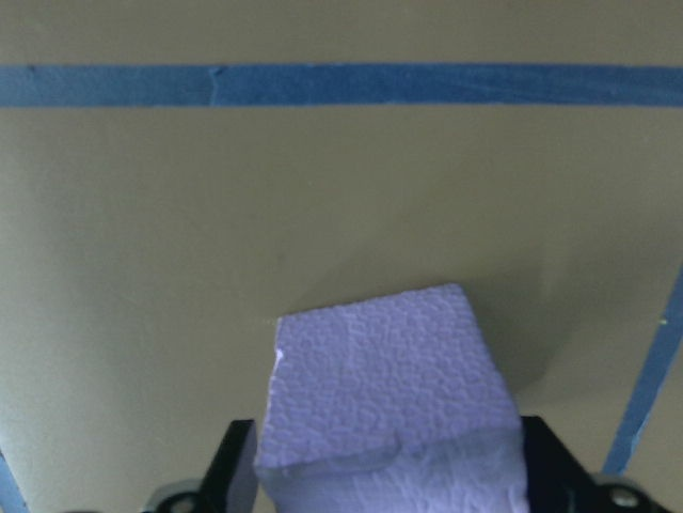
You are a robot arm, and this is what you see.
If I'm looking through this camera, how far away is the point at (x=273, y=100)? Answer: Around 12.6cm.
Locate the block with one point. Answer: (x=388, y=395)
